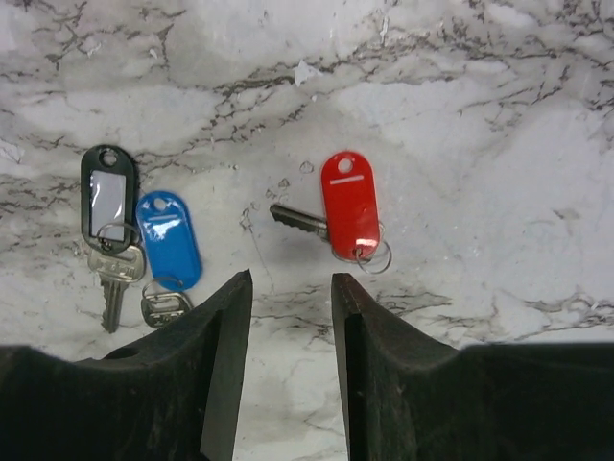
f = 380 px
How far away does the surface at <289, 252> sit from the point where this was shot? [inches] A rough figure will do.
Roughly 7 in.
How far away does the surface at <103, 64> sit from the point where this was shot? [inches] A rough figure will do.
Roughly 6 in.
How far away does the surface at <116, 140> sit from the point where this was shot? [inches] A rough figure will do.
Roughly 6 in.
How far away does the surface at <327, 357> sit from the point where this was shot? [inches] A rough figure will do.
Roughly 8 in.
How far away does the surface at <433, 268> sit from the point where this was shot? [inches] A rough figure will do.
Roughly 7 in.
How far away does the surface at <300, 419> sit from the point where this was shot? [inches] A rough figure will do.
Roughly 9 in.
